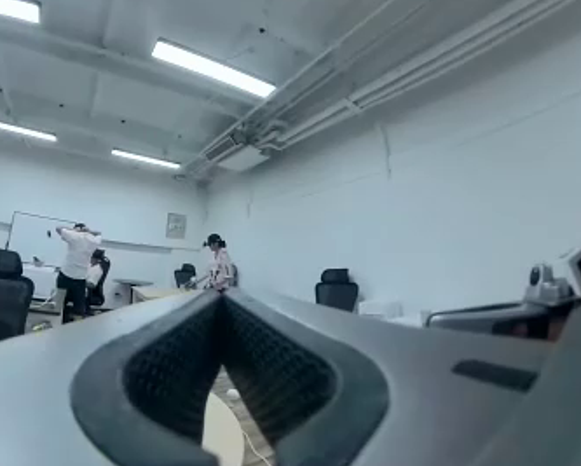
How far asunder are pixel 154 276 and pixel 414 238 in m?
4.80

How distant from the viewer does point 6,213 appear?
119.49 inches

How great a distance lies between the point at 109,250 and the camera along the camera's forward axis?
176.66 inches

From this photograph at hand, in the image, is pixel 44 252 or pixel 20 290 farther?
pixel 44 252

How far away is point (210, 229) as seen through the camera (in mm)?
5721

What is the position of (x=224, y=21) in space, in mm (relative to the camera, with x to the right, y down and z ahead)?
(-606, -2253, 2155)

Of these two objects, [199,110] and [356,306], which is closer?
[356,306]

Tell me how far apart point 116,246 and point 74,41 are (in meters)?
3.96

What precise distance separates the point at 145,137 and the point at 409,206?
4.12 m

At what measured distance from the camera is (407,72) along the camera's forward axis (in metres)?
2.11

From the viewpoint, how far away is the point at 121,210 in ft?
15.18

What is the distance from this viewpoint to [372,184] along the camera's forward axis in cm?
299.7

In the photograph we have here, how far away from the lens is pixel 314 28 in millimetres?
2458

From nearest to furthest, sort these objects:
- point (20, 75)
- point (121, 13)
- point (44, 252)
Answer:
point (121, 13) → point (20, 75) → point (44, 252)

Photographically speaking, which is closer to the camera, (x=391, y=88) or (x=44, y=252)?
(x=391, y=88)

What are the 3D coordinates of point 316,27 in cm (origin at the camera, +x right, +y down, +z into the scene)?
(43.5, -226.9, 243.8)

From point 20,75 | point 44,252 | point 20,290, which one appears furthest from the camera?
point 44,252

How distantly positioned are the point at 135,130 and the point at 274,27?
3.02 meters

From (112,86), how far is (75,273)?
8.839 ft

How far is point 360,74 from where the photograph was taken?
9.734ft

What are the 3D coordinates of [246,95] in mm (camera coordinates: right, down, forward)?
(-535, -1875, 3226)

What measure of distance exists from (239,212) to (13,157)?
4.64 meters

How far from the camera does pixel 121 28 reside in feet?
6.20
